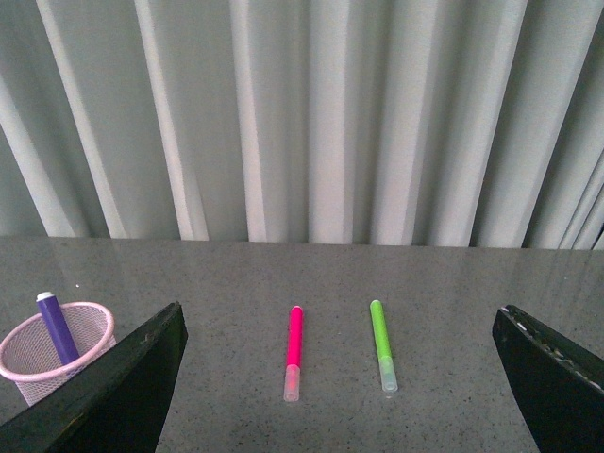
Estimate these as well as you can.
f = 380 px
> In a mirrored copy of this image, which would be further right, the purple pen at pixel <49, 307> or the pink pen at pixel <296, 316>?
The purple pen.
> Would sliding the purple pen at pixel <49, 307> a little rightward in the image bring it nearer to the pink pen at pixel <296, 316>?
Yes.
